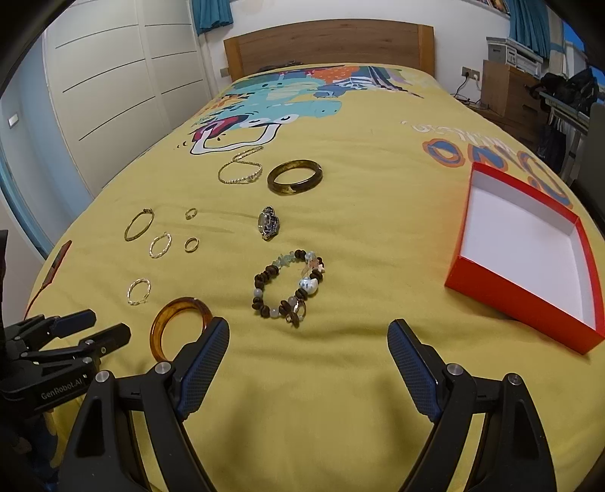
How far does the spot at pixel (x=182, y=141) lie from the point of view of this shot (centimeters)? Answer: Approximately 60.3 cm.
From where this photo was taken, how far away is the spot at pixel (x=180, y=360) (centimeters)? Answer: I'd say 7.4 cm.
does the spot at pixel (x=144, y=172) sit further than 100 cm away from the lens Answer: No
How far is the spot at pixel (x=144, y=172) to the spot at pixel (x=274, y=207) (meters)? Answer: That's roughly 0.512 m.
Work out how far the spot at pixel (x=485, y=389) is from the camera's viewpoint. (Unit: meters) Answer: Its depth is about 0.057 m.
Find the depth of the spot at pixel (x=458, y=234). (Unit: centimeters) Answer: It's 21.3 cm away.
